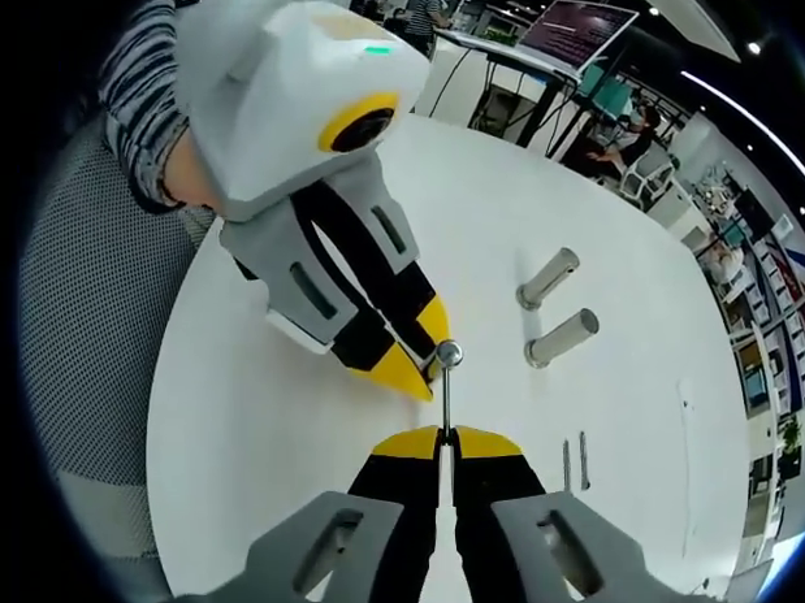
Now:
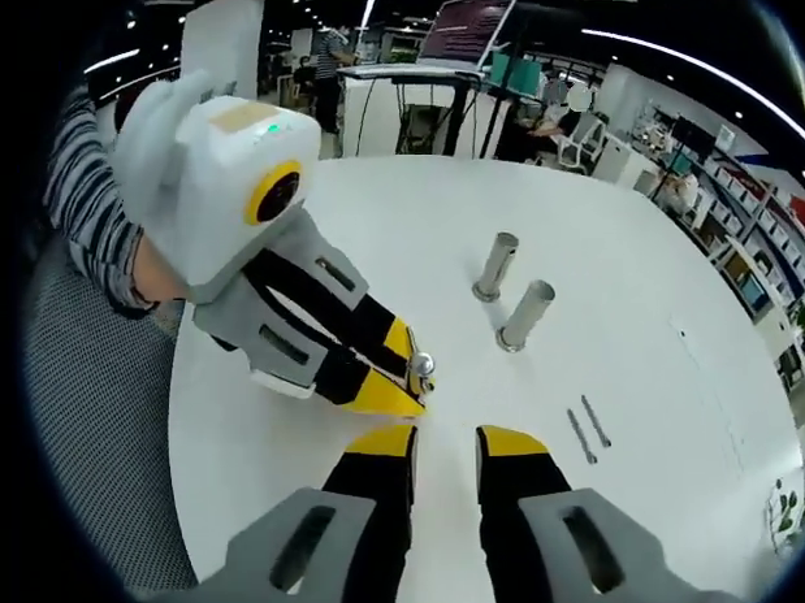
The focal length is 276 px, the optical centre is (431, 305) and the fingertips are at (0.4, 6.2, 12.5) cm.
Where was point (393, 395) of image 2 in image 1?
[408, 374]
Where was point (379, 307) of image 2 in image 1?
[422, 278]
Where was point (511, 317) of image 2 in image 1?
[548, 334]
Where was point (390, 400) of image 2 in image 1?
[404, 379]
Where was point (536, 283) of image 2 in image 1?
[585, 312]
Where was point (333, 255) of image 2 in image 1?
[391, 209]
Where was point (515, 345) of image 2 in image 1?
[540, 361]
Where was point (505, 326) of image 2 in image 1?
[536, 340]
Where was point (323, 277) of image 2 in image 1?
[375, 229]
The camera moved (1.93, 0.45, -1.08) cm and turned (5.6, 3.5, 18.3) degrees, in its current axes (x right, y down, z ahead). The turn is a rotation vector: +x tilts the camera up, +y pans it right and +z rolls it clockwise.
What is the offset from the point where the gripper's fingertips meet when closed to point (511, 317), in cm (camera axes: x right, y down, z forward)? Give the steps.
In image 1: (548, 334)
Lens distortion: too large to triangulate
Depth by eye ≈ 20.7 cm
Right of the camera ≈ 6.2 cm
Down from the camera ≈ 0.9 cm
Offset = (right, down, depth) − fingertips = (6.2, 0.9, 20.7) − (0.4, 6.2, 12.5) = (5.8, -5.3, 8.2) cm
Between the fingers? no
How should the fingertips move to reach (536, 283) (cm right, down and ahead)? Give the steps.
In image 1: (585, 312)
Lens distortion: too large to triangulate
Depth by eye ≈ 17.8 cm
Right of the camera ≈ 7.2 cm
Down from the camera ≈ -1.5 cm
Offset = (right, down, depth) − fingertips = (7.2, -1.5, 17.8) − (0.4, 6.2, 12.5) = (6.8, -7.7, 5.3) cm
Between the fingers? no
